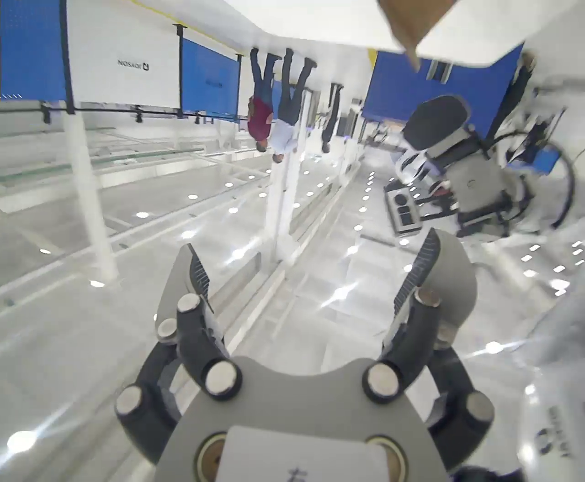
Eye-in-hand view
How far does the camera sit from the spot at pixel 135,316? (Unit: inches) 130.8 in, roughly.
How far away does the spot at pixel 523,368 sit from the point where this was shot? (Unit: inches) About 130.1 in.
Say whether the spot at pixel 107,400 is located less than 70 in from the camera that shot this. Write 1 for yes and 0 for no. 0
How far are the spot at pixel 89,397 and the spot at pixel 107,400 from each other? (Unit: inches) Close to 9.3 in.
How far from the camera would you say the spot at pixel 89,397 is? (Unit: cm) 248.2 cm.
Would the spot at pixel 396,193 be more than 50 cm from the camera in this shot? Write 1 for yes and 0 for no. 0
